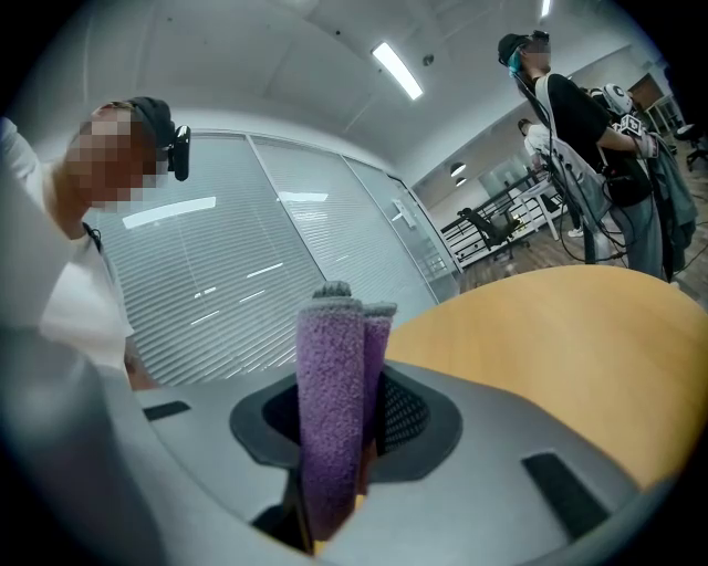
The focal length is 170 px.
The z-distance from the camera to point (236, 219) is sixty-seven centimetres.
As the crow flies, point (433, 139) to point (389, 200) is two hundred eighteen centimetres.
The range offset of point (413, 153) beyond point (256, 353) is two hundred thirty-five centimetres.
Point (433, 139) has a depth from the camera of two hundred fifty-four centimetres.
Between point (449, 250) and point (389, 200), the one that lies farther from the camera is point (449, 250).
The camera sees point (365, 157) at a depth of two hundred eighteen centimetres.
